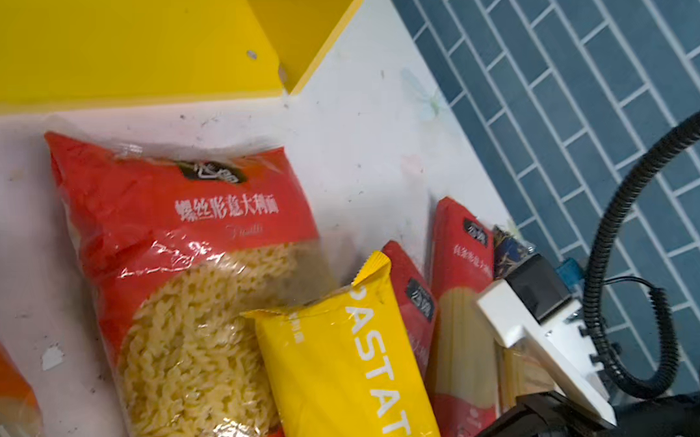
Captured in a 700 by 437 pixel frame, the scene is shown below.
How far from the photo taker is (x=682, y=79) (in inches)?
19.44

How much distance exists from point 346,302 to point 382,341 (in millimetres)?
31

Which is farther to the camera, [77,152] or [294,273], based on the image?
[294,273]

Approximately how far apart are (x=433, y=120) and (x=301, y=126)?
23.0 cm

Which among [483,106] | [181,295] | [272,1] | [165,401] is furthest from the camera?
[483,106]

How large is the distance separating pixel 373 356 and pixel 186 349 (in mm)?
103

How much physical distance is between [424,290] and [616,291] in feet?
1.259

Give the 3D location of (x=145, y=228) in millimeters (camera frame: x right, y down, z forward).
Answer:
(-111, 6, 251)

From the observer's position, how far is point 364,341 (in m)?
0.255

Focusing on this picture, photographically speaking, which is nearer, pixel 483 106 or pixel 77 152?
pixel 77 152

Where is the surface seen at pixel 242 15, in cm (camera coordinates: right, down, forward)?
(-10.1, -18.0, 44.2)

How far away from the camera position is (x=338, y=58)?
530 millimetres

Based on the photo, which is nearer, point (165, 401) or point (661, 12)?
point (165, 401)

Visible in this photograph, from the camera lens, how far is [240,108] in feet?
1.324

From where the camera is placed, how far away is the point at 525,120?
0.635 m

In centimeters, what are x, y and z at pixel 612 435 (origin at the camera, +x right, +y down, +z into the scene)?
(12.2, 9.4, 18.7)

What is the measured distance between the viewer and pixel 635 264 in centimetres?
56.2

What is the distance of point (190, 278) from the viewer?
258mm

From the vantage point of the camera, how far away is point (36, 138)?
29.4cm

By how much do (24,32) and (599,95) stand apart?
596 mm

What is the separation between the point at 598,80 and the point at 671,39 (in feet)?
0.279

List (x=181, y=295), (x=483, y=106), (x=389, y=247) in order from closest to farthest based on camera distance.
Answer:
1. (x=181, y=295)
2. (x=389, y=247)
3. (x=483, y=106)

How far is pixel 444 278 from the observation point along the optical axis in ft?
1.393
